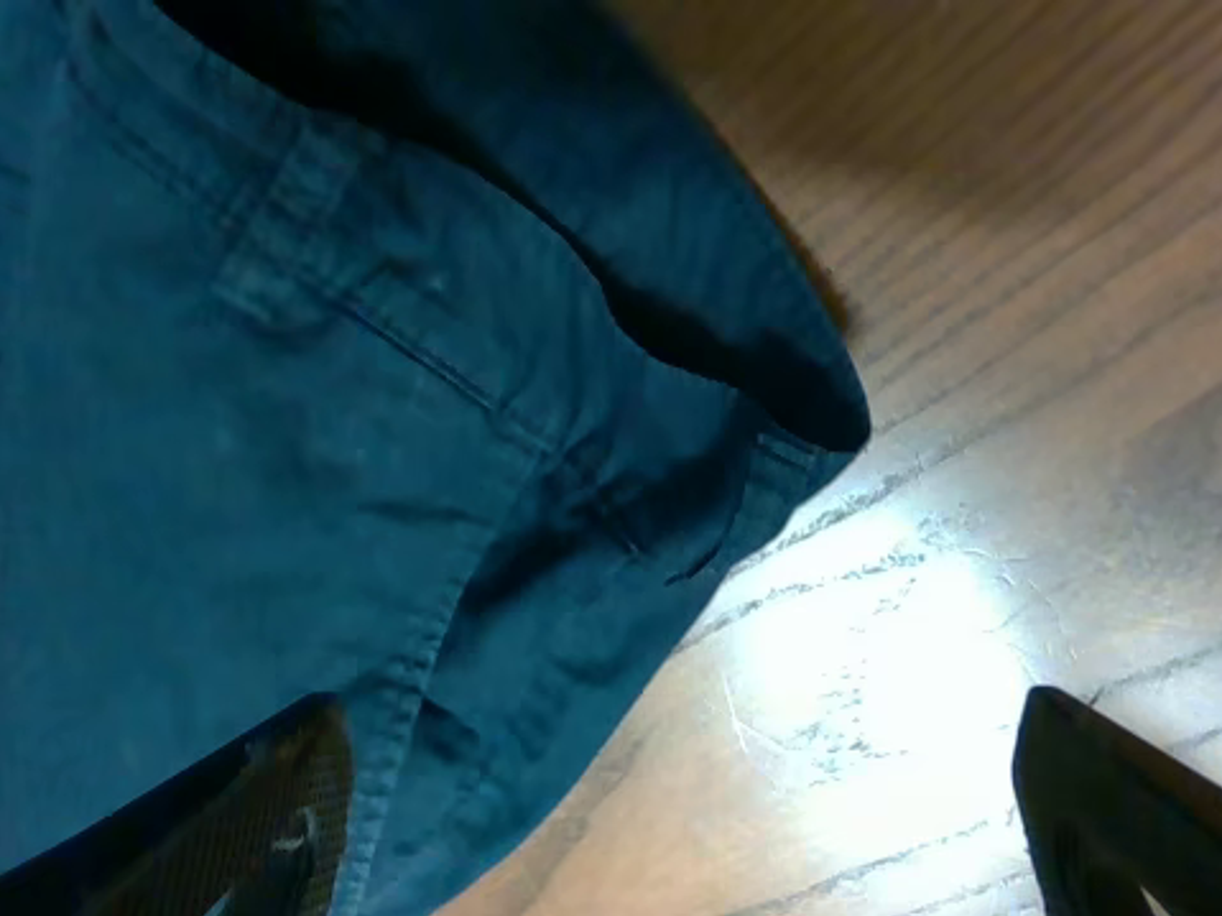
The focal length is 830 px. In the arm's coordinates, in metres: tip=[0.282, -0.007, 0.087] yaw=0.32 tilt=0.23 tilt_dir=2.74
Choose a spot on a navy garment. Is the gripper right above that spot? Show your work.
Navy garment: at (363, 386)
Spot straight below the gripper: (749, 502)
Gap right in the image: about -0.091 m
Gap up in the image: about 0.021 m
Image right, in the arm's axes = (cos(yaw), sin(yaw)) = (cos(0.32), sin(0.32)) = (0.949, 0.315)
Image up, in the arm's axes = (-sin(yaw), cos(yaw)) = (-0.315, 0.949)
Move = gap right * image right + gap up * image up = -0.091 * (0.949, 0.315) + 0.021 * (-0.315, 0.949) = (-0.093, -0.009) m
New position = tip + move = (0.282, -0.007) + (-0.093, -0.009) = (0.189, -0.016) m
Length of the move = sqrt((-0.093)^2 + (-0.009)^2) = 0.093 m
Lined up (within 0.02 m)? 0.093 >= 0.02, so no
